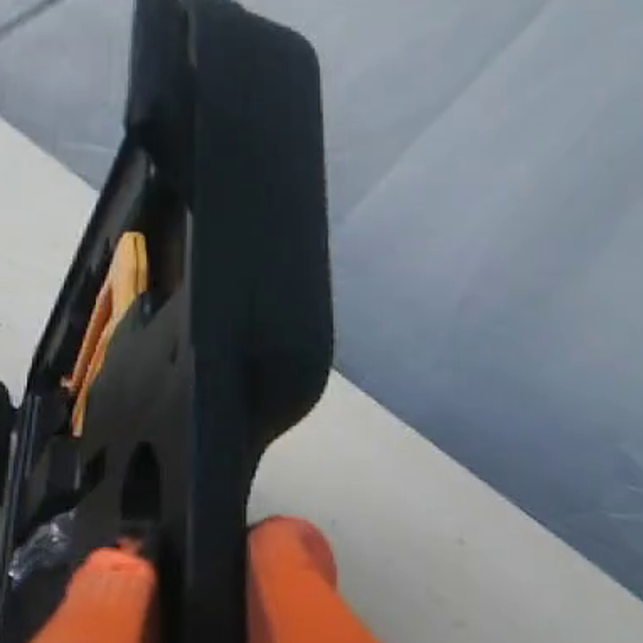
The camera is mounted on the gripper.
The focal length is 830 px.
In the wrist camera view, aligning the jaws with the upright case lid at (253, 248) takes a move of 0.007 m right and 0.046 m up.
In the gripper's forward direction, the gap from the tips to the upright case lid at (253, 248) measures 0.014 m.
